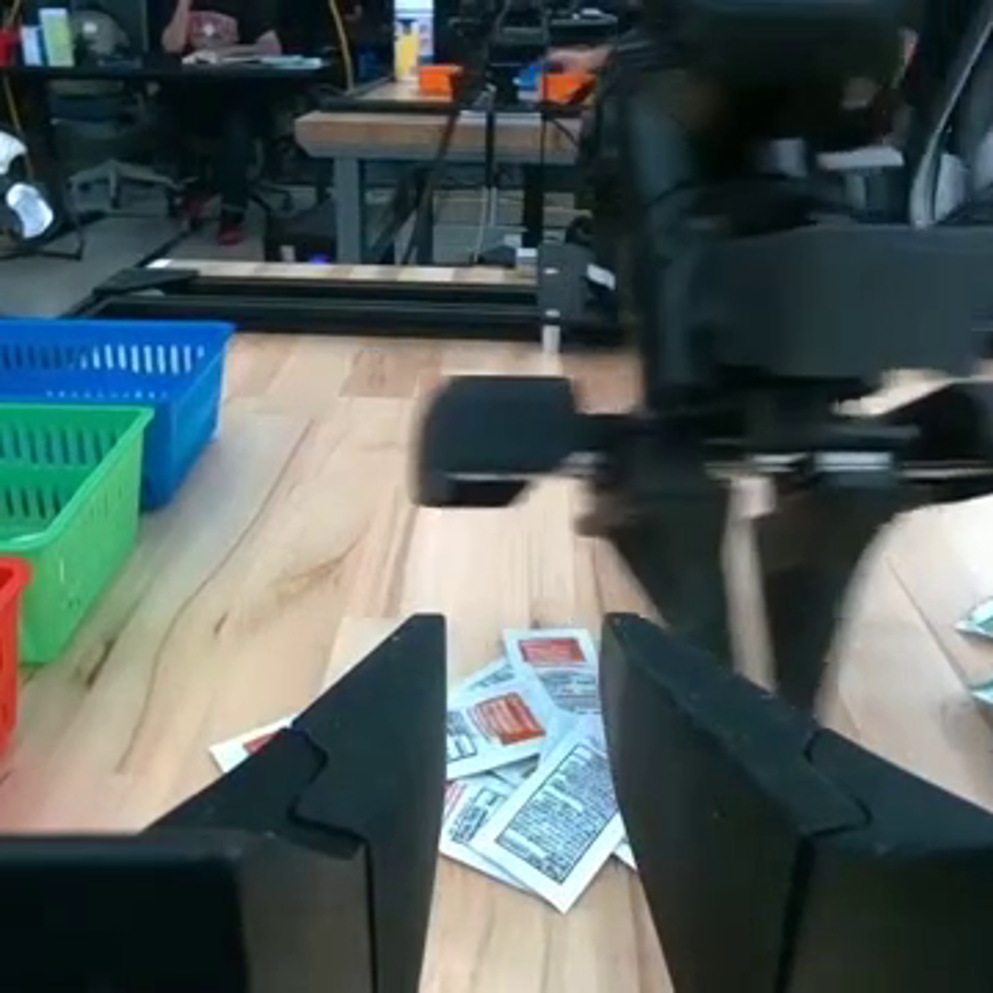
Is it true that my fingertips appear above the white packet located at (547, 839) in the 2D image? Yes.
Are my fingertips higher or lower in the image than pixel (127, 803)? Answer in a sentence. In the image, the fingertips appear higher than pixel (127, 803).
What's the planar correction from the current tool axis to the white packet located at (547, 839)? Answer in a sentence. Aligning the claw with the white packet located at (547, 839) in the gripper frame takes 1.7 cm to the right and 11.4 cm down.
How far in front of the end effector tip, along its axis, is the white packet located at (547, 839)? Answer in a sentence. In the pointing direction, the distance still to close between the jaws and the white packet located at (547, 839) is 10.1 cm.
